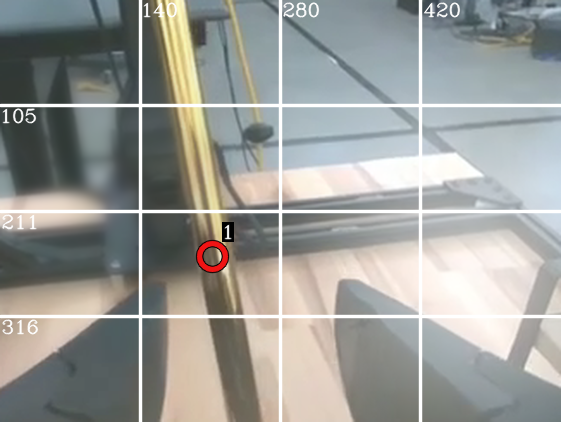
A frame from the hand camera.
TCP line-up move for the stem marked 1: Left 0.9 centimetres, up 1.9 centimetres
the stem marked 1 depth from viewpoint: 8.5 centimetres
